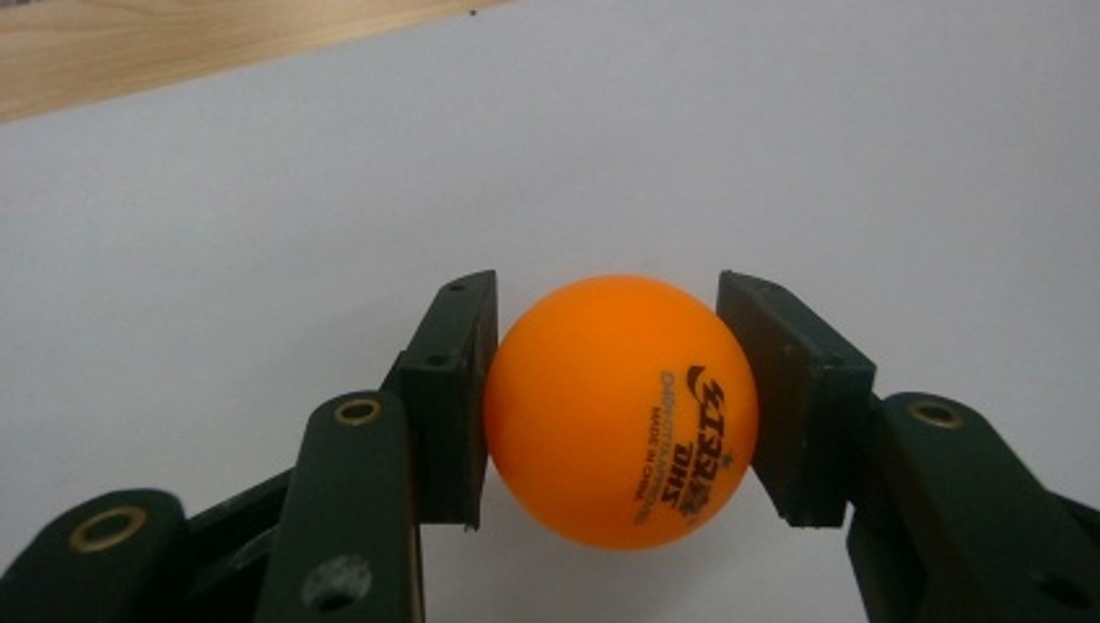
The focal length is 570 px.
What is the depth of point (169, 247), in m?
0.152
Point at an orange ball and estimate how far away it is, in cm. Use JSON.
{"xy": [621, 390], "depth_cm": 7.8}
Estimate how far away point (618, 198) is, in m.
0.174
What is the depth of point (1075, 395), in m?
0.151
